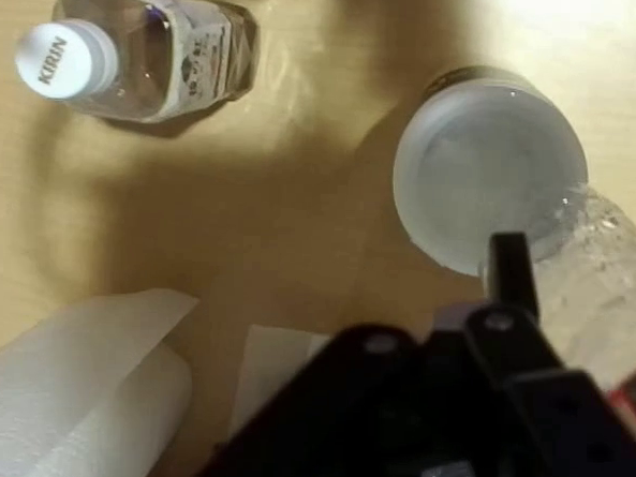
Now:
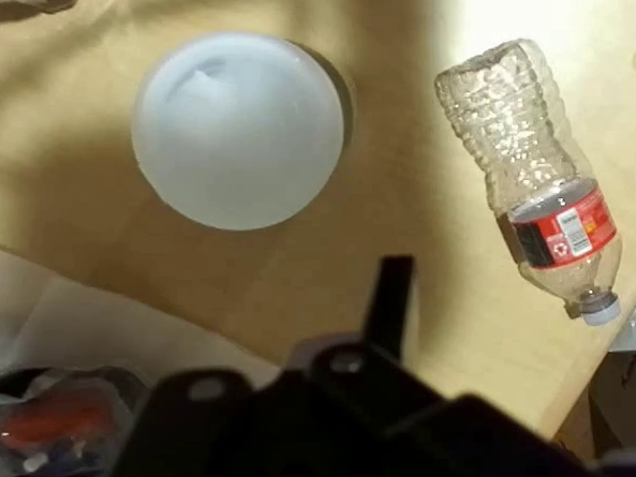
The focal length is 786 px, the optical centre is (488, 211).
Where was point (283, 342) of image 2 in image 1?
hidden
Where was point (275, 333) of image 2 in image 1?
hidden
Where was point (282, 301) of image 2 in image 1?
hidden
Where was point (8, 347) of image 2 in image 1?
hidden
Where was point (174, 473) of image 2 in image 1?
on the gripper
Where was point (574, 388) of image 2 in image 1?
out of view
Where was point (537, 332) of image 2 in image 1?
out of view
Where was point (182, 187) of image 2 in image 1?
[451, 237]
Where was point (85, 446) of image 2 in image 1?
out of view
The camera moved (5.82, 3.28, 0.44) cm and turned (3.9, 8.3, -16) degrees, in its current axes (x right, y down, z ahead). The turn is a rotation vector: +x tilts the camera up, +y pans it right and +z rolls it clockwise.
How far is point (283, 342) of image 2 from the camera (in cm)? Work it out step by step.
Match in image 1: hidden, so can't triangulate
Depth ≈ 56.5 cm
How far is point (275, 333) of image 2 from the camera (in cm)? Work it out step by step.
Match in image 1: hidden, so can't triangulate
Depth ≈ 56.4 cm
